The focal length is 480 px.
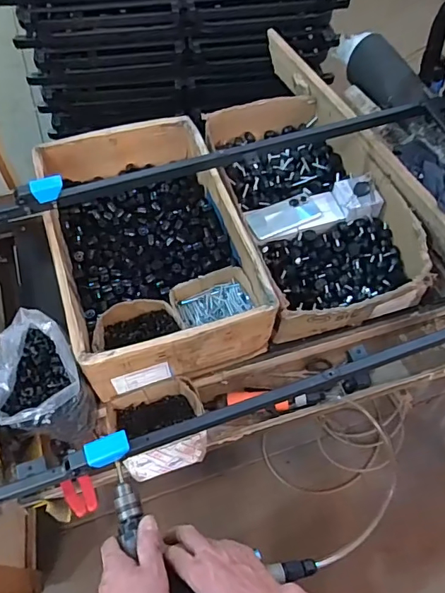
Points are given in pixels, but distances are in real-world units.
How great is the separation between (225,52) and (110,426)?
4.498ft

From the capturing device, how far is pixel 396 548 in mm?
1455

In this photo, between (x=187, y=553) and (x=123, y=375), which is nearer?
(x=187, y=553)

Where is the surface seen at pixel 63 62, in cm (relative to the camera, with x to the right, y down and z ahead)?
(-53.1, -78.1, 158.5)

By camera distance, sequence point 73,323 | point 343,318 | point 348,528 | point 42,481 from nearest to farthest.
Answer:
point 42,481
point 73,323
point 343,318
point 348,528

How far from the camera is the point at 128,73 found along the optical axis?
164.5 centimetres

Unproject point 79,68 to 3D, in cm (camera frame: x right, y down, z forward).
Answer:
(-48.2, -76.8, 160.2)

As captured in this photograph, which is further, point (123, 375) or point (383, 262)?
point (383, 262)

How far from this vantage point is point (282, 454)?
1494 mm

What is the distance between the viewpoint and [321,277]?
39.45 inches

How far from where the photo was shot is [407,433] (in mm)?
1519

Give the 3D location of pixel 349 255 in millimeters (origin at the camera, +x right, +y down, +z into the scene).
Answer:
(278, -89, 1043)

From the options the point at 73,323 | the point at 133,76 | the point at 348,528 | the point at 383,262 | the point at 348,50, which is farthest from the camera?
the point at 133,76

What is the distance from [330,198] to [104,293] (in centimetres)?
53.9

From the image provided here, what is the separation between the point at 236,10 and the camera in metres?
1.568

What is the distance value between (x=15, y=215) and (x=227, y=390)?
52.1cm

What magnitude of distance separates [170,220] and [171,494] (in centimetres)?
93.4

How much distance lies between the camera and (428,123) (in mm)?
1049

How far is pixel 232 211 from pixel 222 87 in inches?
40.11

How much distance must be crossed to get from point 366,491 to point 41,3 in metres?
1.780

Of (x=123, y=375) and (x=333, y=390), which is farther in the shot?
(x=333, y=390)

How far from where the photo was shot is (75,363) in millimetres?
758

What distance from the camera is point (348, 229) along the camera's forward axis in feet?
3.448
